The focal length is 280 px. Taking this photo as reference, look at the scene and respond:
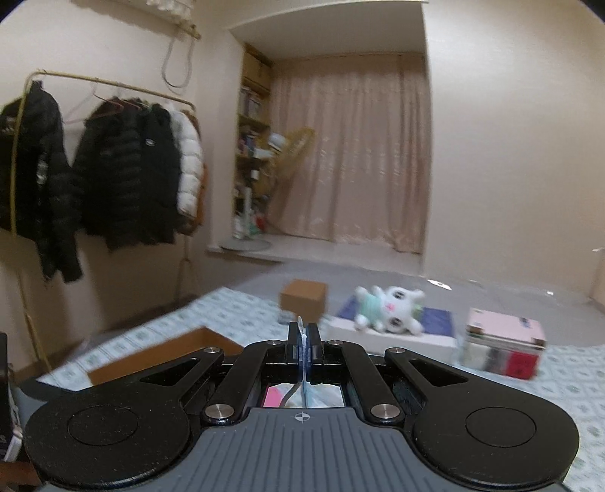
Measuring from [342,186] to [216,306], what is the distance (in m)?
1.705

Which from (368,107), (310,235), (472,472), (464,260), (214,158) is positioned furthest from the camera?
(310,235)

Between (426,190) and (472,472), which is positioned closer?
(472,472)

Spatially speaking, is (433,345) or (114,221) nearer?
(433,345)

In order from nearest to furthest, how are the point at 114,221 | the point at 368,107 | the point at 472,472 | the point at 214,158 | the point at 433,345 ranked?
the point at 472,472 < the point at 433,345 < the point at 114,221 < the point at 214,158 < the point at 368,107

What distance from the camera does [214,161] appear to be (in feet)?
6.241

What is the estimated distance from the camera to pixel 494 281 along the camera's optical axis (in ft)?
4.342

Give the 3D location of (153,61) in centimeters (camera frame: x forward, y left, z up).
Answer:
(136.0, 100.8, 135.7)

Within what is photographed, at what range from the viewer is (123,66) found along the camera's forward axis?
117.3 centimetres

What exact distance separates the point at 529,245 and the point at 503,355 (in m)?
1.043

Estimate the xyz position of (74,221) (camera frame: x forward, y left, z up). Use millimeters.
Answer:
(869, 925, 161)

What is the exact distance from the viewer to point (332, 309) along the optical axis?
999mm

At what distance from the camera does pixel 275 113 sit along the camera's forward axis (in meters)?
2.395

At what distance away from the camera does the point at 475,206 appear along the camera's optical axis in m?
1.307

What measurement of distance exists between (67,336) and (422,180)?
2.643 meters

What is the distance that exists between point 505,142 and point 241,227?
1994 millimetres

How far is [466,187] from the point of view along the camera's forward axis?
130.6 centimetres

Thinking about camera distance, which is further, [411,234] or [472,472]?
[411,234]

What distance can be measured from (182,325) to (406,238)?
1.853 m

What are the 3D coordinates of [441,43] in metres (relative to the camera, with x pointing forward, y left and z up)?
(1.140, -0.826, 1.285)

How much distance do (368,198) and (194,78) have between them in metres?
1.728

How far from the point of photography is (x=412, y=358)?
0.081 m

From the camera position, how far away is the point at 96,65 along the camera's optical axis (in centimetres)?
100.7
